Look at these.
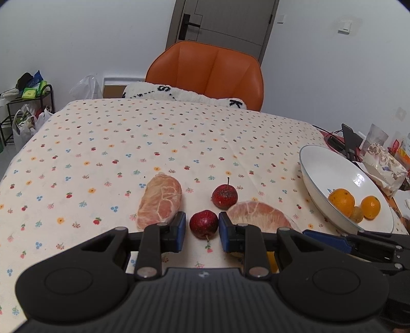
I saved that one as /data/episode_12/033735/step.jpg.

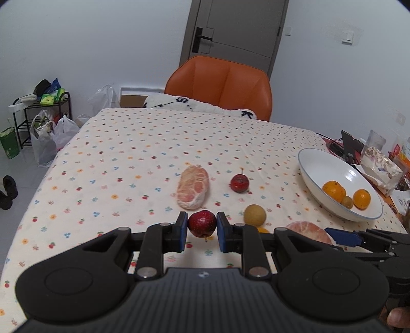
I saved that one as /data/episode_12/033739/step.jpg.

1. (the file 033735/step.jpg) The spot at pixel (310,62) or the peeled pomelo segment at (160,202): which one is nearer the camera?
The peeled pomelo segment at (160,202).
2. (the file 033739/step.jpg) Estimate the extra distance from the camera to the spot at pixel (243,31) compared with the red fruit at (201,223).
About 1203 millimeters.
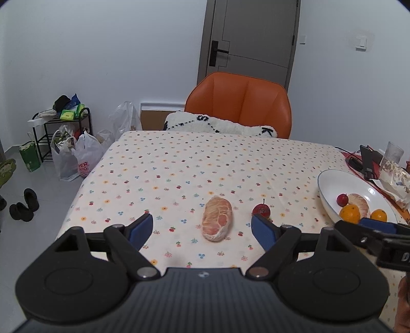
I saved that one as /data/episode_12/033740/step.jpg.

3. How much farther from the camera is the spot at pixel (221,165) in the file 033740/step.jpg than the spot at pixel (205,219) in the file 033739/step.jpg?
242 millimeters.
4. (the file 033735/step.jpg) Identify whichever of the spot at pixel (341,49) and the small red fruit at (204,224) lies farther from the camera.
The spot at pixel (341,49).
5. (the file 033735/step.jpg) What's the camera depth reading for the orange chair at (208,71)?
About 723 millimeters.
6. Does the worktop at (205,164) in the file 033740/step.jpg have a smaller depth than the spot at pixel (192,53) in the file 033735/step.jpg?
Yep.
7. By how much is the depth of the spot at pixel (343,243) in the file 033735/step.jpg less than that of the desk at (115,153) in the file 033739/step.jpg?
149 millimeters.
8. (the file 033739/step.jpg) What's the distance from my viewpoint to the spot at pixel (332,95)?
About 974 millimeters.
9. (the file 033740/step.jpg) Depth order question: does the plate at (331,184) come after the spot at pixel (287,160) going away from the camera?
Nope.
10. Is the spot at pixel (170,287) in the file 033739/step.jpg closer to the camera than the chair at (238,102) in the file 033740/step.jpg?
Yep.
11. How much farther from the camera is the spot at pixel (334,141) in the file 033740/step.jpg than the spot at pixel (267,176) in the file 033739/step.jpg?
780 millimeters.
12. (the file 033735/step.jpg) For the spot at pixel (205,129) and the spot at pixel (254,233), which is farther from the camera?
The spot at pixel (205,129).
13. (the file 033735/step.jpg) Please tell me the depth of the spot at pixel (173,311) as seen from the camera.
About 42 millimeters.
